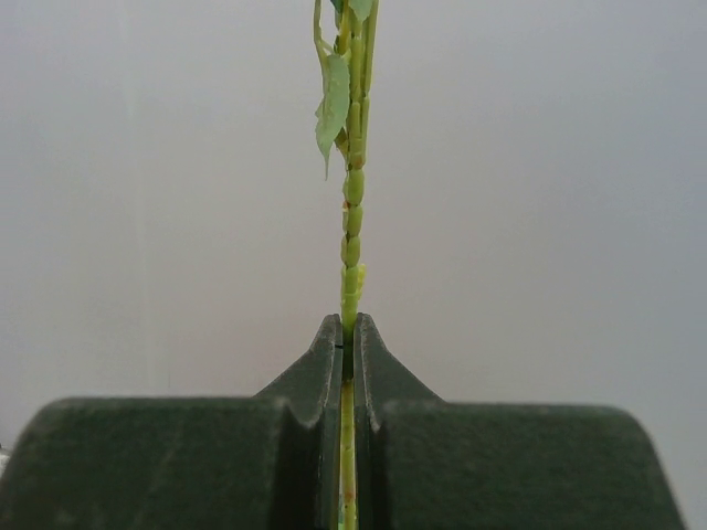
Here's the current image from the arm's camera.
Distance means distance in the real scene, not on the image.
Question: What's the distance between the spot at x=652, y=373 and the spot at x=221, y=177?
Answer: It's about 529 millimetres.

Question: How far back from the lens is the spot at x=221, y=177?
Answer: Close to 527 millimetres.

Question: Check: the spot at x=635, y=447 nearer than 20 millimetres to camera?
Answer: no

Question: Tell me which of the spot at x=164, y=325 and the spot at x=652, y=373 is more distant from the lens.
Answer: That's the spot at x=164, y=325.

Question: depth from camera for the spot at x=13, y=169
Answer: Roughly 605 millimetres.

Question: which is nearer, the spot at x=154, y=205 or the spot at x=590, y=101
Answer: The spot at x=590, y=101, by the look of it.

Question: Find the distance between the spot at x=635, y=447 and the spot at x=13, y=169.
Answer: Best guess: 777 millimetres.

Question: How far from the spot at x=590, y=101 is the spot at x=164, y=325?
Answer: About 580 millimetres.

